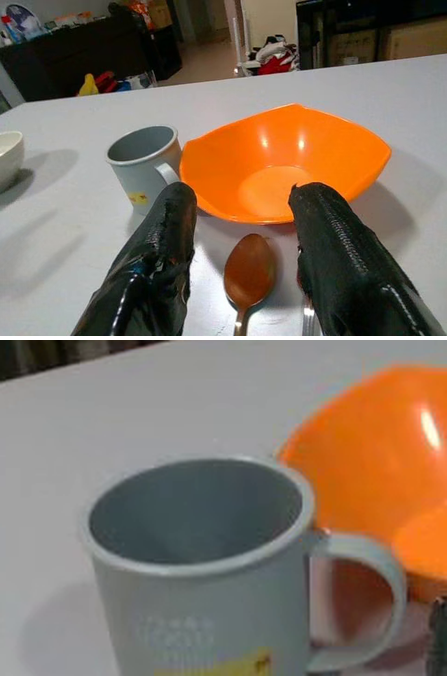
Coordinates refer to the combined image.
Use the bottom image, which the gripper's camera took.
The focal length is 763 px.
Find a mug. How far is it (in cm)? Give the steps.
Pixel: (208, 591)
Endpoints: (108, 624), (385, 546)
Size in the image = √((385 - 108)² + (624 - 546)²) = 288 px
Actual size ≈ 9.7 cm
Depth = focal length · actual size / size in the image = 763 · 9.7 / 288 = 25.7 cm
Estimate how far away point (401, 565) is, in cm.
25.3
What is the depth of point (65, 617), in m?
0.355
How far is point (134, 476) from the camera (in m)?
0.296
